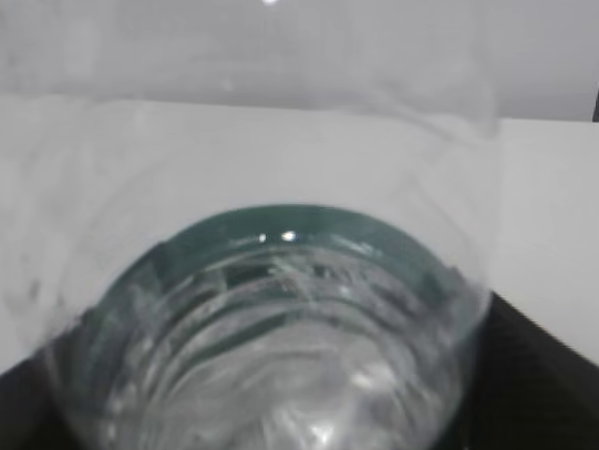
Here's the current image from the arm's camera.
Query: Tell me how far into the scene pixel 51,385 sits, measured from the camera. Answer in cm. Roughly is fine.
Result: Around 8 cm.
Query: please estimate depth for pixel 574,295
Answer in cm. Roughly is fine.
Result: The depth is 20 cm.
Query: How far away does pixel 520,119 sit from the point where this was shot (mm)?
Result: It's 315 mm away.
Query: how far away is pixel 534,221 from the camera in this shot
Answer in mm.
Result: Pixel 534,221 sits about 239 mm away.
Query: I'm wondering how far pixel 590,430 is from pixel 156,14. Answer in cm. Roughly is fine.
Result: I get 36 cm.
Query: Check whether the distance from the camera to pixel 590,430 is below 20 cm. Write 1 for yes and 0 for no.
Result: 1
